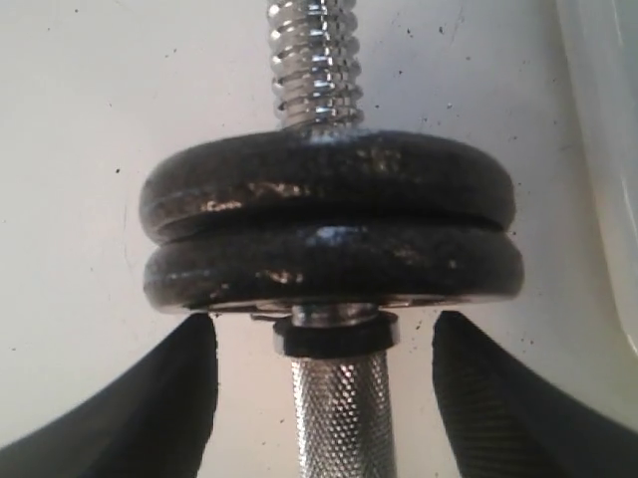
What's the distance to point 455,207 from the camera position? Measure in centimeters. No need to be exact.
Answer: 9 cm
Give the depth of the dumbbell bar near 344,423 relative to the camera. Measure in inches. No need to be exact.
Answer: 4 in
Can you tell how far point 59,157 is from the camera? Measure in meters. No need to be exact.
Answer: 0.21 m
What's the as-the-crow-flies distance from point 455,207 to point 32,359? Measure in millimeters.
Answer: 199 mm
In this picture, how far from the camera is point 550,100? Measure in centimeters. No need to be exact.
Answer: 16 cm
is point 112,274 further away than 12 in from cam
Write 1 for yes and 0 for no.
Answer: 0
